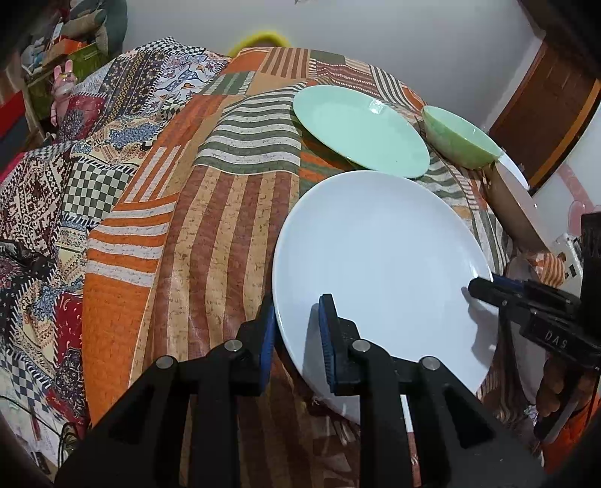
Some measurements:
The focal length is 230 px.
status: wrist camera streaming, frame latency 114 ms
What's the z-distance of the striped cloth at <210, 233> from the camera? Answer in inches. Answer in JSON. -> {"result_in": 5.4}
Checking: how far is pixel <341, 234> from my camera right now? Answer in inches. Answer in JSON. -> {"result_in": 6.0}
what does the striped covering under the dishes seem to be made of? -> woven fabric
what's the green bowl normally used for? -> holding or serving food
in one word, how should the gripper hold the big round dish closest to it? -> gently
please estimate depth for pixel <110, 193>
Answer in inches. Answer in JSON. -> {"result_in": 11.1}
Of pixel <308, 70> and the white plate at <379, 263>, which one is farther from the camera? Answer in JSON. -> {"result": "pixel <308, 70>"}
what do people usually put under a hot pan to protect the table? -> a trivet
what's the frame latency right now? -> 114 ms
